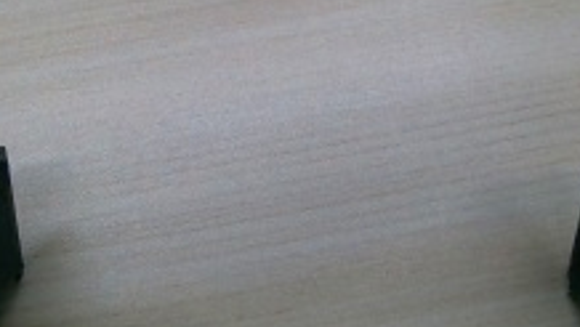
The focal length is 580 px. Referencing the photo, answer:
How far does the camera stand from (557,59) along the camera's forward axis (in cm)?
11.9

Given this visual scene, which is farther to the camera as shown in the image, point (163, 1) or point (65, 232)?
point (163, 1)

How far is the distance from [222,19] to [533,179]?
0.220 feet

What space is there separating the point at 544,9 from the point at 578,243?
0.058 metres

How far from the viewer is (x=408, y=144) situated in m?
0.109

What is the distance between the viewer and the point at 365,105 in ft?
0.367

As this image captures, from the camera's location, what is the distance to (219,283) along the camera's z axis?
0.096m

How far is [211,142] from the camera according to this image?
10.6 cm

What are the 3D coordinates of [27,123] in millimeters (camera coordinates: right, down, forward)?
(-50, -8, 106)

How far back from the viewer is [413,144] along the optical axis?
0.109m

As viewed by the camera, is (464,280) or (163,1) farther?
(163,1)

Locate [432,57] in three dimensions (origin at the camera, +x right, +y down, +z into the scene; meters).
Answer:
(0.028, -0.021, 0.117)

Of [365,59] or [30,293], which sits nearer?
[30,293]

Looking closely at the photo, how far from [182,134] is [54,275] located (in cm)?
3.3

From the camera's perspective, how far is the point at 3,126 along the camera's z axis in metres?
0.105

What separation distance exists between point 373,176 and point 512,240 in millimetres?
26

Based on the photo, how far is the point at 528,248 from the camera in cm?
10.2

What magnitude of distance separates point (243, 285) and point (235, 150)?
2.5cm

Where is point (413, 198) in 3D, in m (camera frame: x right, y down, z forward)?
(0.022, 0.006, 0.105)

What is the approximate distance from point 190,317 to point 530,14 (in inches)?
3.61

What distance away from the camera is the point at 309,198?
103 mm
